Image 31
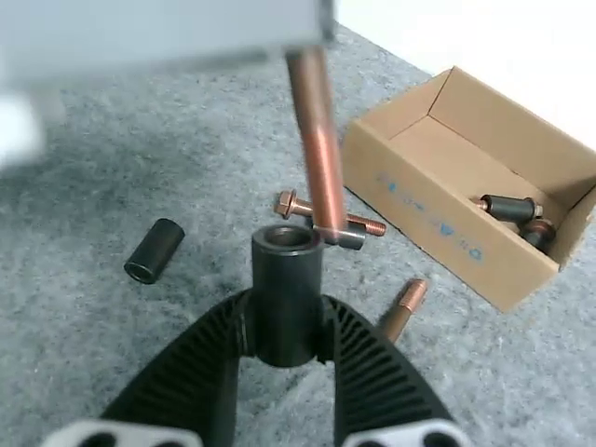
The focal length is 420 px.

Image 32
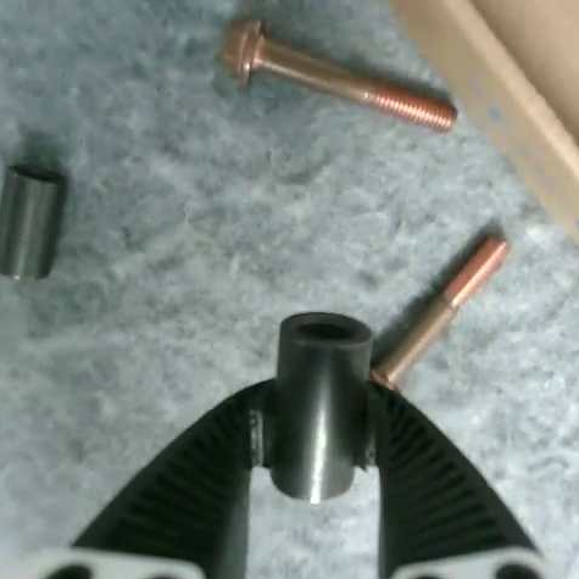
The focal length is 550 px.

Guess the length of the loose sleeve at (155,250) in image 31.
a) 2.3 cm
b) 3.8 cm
b)
